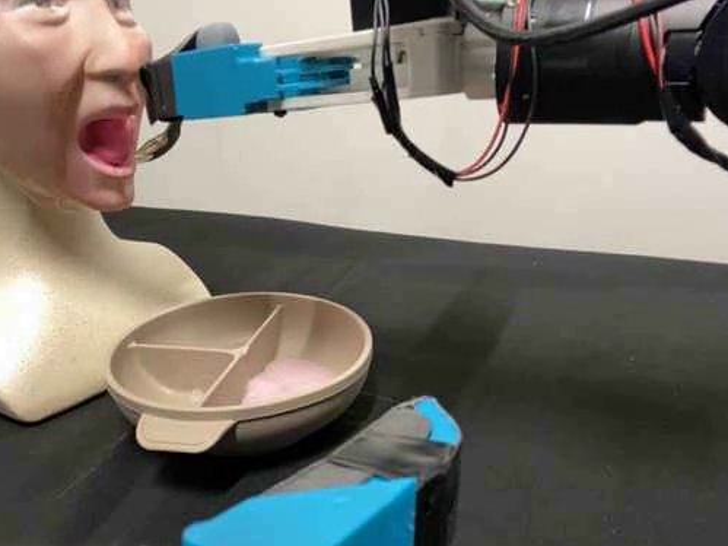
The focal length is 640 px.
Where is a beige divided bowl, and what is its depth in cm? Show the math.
Location: (180, 371)
Opposite edges: (108, 373), (366, 373)
Size in pixels = 366 - 108 = 258 px
Actual size ≈ 16.0 cm
Distance = focal length · actual size / size in pixels = 640 · 16.0 / 258 = 39.7 cm
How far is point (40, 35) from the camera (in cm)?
33.7
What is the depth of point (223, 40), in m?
0.338
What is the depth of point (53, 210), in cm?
43.9
